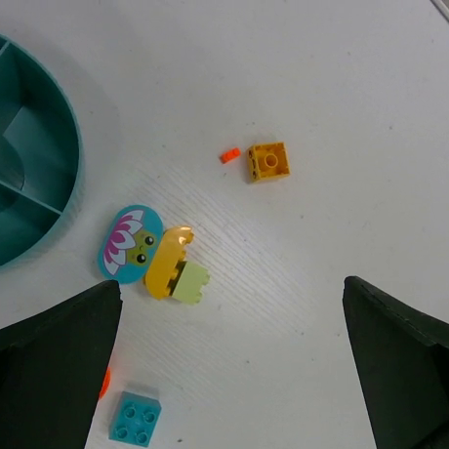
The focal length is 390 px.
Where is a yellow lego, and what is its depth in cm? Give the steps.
Position in the image: (267, 158)
Opposite edges: (248, 164), (287, 158)
Apparent span = sqrt((287 - 248)^2 + (164 - 158)^2) = 39 px
Physical span: about 3.6 cm
Distance from the camera = focal length * physical span / apparent span = 390 * 3.6 / 39 = 36.0 cm
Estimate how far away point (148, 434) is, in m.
0.301
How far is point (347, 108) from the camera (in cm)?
40.8
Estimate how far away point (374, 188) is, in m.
0.413
